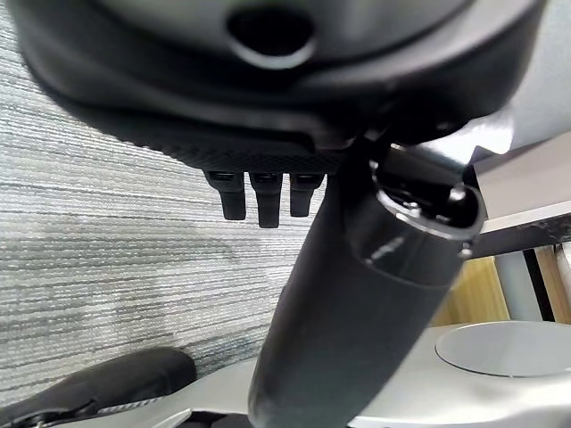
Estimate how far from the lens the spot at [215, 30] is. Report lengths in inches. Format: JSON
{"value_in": 1.6}
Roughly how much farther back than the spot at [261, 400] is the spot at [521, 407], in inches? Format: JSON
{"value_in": 1.6}
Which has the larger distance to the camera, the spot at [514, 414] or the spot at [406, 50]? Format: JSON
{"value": "spot at [514, 414]"}
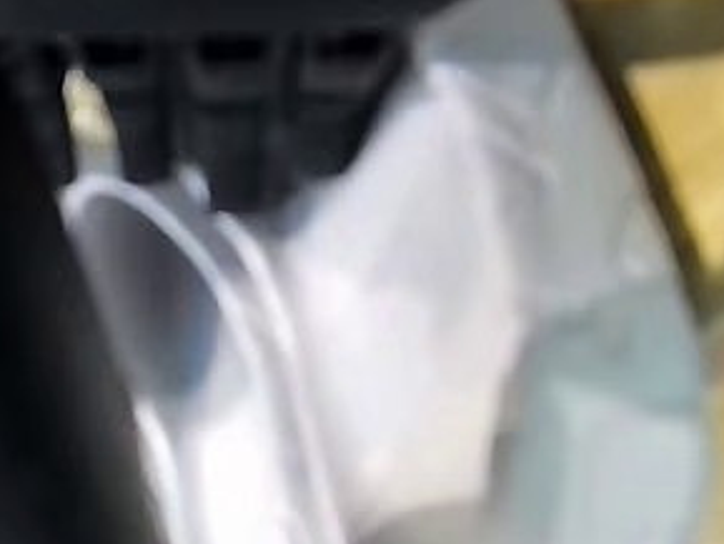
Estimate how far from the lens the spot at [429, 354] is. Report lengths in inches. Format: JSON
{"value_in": 6.3}
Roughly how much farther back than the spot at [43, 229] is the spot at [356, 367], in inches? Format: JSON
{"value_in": 4.1}
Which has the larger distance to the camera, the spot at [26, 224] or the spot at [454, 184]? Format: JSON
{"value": "spot at [454, 184]"}
